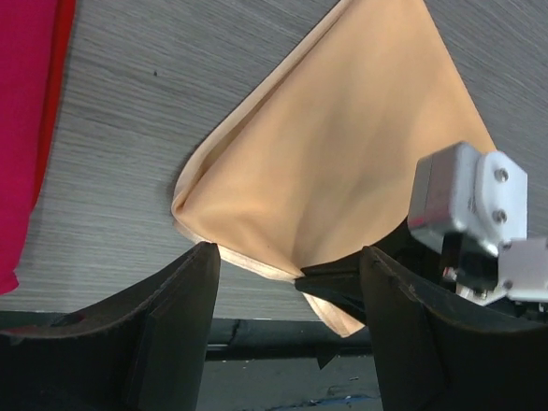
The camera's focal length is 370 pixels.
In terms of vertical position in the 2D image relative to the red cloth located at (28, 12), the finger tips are further down.
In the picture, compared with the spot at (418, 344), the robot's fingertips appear higher.
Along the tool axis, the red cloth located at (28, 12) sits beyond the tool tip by 9.3 centimeters.
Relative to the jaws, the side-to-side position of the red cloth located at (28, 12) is 11.8 centimeters left.
